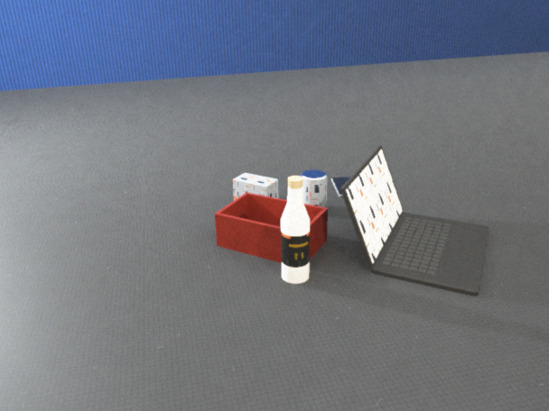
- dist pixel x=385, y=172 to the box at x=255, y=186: 36 centimeters
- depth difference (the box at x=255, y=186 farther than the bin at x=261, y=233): 26 centimeters
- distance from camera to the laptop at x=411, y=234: 122 centimeters
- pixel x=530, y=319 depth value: 93 centimeters
